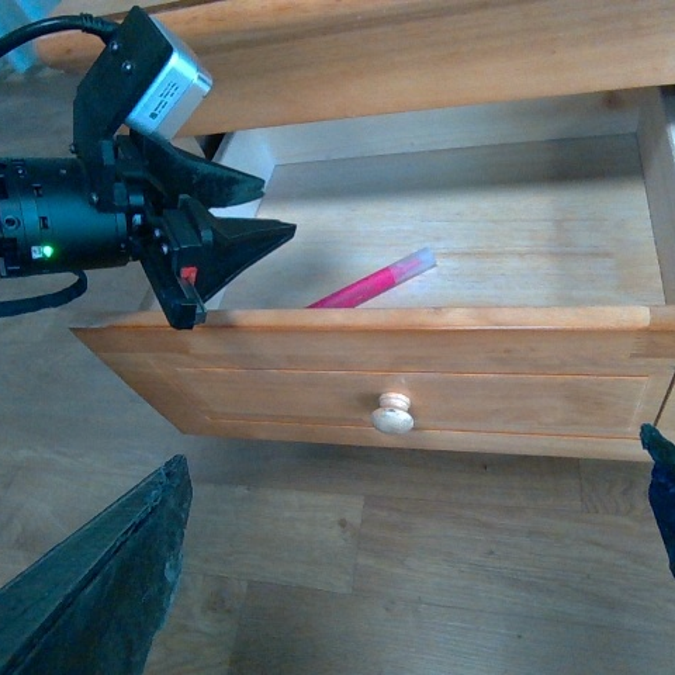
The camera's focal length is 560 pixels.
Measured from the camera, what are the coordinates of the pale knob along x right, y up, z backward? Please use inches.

0.6, -1.6, -12.4

